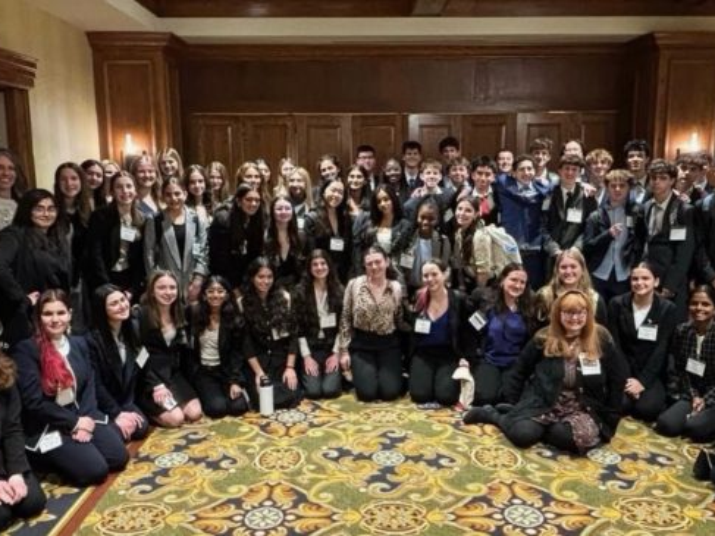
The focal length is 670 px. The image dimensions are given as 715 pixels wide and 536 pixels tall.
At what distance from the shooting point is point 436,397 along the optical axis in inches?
168

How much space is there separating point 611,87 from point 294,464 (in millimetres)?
6116

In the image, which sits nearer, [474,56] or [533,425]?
[533,425]

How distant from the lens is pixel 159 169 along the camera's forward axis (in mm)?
5008

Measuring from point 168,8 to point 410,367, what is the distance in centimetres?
447

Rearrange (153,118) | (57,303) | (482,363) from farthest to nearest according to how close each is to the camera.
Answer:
(153,118) → (482,363) → (57,303)

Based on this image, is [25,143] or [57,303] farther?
[25,143]

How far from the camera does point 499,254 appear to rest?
4520 millimetres

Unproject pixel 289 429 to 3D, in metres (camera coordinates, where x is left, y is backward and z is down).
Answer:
(0.39, -3.90, 0.94)

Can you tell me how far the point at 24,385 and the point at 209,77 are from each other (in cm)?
518

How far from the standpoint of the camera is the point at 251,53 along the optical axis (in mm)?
7424

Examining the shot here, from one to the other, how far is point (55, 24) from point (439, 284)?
402 cm

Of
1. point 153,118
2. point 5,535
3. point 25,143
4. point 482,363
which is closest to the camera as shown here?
point 5,535

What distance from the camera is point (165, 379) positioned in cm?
405

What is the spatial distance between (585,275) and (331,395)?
178 cm

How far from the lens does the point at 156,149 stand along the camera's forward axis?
6.75 metres

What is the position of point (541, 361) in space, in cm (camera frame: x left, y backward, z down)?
(-101, -367, 52)

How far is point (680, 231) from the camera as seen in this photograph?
4.14 metres

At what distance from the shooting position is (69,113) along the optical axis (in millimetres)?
6004

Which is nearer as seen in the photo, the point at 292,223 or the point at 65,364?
the point at 65,364

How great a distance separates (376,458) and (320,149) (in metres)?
4.92

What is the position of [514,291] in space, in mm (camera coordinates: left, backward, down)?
(-967, -4113, 145)

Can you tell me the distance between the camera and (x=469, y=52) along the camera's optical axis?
7519mm
